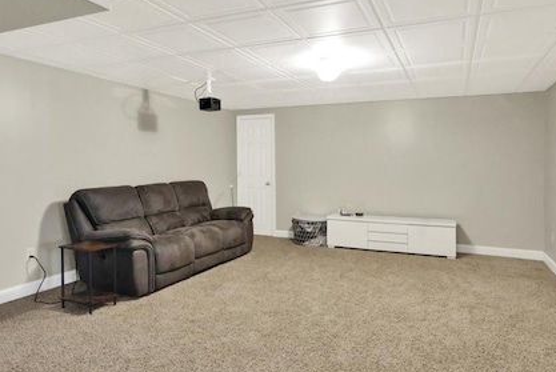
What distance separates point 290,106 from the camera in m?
6.62

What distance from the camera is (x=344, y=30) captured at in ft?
9.40

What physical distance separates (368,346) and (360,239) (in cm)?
310

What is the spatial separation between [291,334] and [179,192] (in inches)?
123

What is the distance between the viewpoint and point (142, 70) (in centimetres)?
421

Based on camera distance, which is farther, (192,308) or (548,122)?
(548,122)

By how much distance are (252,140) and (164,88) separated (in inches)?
86.1

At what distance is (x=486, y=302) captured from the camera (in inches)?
139

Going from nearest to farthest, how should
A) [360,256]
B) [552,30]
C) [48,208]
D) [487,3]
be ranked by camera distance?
[487,3] < [552,30] < [48,208] < [360,256]

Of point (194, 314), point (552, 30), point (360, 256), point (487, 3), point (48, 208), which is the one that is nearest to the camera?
point (487, 3)

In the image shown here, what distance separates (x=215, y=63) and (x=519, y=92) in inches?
163

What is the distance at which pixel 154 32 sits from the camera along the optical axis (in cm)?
299

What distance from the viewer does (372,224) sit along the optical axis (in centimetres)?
567

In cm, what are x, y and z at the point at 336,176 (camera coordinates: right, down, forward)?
(100, -16, 641)

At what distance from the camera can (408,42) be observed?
311cm

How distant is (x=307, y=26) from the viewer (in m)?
2.80

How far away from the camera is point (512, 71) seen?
3.99 m

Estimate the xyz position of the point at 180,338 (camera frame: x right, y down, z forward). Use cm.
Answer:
(-72, 114, 294)

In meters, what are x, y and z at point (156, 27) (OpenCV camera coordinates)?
(-0.89, -1.17, 2.87)

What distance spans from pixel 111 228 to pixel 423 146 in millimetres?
4402

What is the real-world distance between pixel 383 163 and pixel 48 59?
456 centimetres

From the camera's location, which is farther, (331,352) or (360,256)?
(360,256)

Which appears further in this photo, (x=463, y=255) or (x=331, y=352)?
(x=463, y=255)
